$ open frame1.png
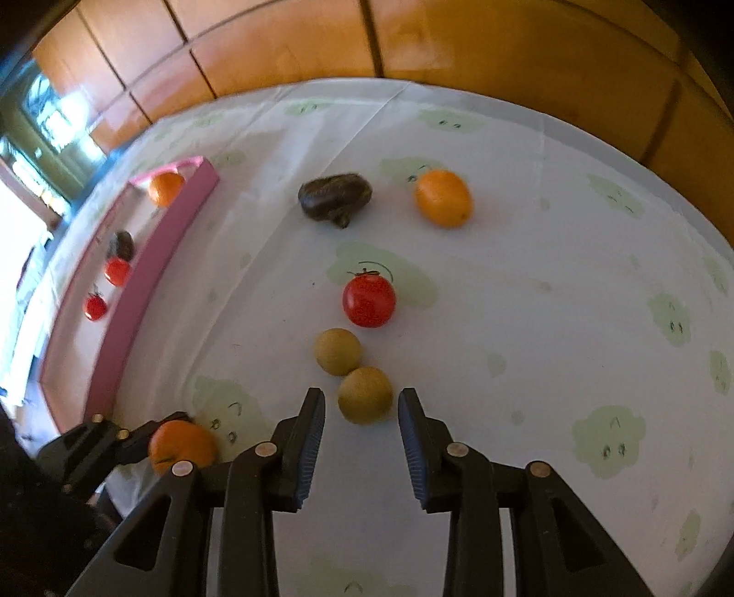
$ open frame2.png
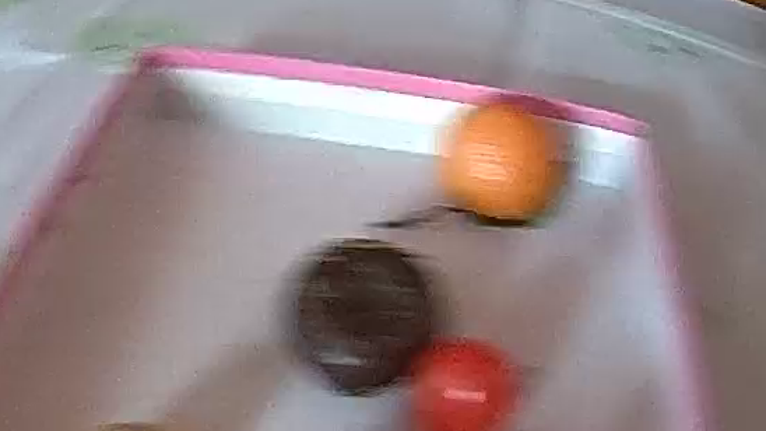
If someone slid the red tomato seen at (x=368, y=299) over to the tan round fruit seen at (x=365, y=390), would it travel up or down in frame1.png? Down
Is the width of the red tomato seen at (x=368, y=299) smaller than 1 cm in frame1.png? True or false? False
